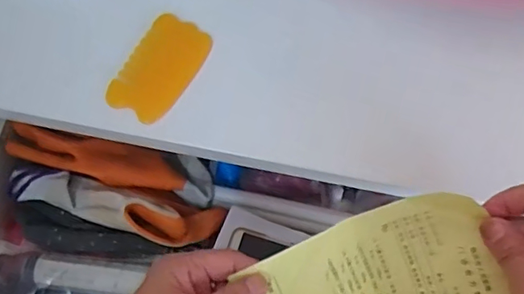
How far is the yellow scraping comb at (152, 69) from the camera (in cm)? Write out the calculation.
Edges: (192, 22), (128, 110)
Physical size ≈ 8.9 cm
Size in the image = √((192 - 128)² + (110 - 22)²) = 109 px
Focal length ≈ 530 px
Depth = focal length × physical size / size in the image = 530 × 8.9 / 109 = 43.3 cm
